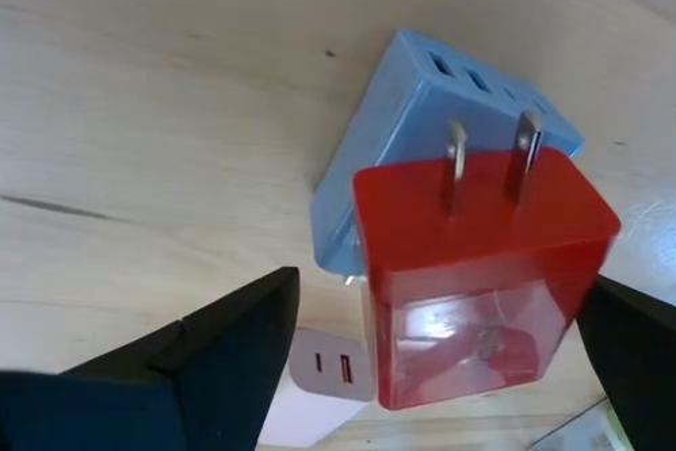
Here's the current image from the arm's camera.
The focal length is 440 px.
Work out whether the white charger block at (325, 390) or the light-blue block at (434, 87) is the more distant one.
white charger block

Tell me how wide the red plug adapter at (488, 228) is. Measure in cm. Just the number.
4.4

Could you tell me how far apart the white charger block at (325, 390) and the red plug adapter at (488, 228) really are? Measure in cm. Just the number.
12.0

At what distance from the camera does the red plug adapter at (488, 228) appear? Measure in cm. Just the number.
7.8

